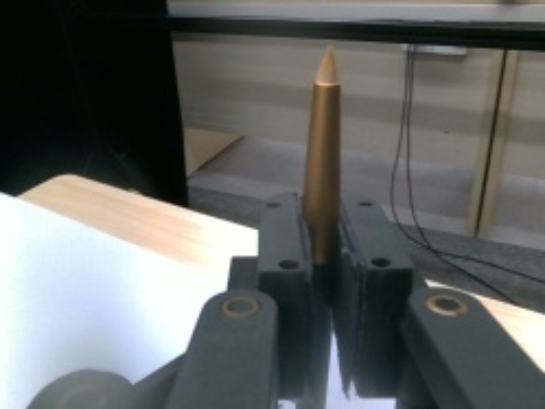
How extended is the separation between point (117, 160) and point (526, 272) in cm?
138.4

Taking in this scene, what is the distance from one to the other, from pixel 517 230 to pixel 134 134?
51.29 inches

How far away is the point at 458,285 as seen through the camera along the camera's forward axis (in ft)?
4.663

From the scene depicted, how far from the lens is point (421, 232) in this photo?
165.4 cm

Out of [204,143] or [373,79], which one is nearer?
[373,79]

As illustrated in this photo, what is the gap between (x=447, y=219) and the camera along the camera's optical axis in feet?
5.334

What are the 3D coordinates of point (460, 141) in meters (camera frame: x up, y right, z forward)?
(0.190, 0.562, 1.411)

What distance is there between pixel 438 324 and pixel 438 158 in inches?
59.12

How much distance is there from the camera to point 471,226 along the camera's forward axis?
1.545m

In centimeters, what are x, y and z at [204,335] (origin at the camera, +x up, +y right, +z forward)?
(-1.7, -0.9, 6.3)

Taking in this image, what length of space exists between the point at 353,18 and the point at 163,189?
2.909 ft

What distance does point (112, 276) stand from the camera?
453mm

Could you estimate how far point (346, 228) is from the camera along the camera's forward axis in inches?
3.66

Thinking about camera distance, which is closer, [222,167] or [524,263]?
[524,263]

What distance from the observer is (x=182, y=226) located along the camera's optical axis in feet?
1.823

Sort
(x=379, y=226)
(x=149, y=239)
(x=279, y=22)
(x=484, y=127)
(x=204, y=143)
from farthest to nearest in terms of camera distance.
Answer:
(x=204, y=143)
(x=484, y=127)
(x=279, y=22)
(x=149, y=239)
(x=379, y=226)

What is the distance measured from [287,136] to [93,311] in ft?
4.538

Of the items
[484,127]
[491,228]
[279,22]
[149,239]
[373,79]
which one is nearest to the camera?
[149,239]

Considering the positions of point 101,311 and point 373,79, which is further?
point 373,79

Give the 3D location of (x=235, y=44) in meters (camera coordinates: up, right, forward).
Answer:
(0.555, -0.128, 1.647)

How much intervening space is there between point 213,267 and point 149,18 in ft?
3.321

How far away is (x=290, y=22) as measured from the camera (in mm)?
1081

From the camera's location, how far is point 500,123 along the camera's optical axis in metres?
1.321
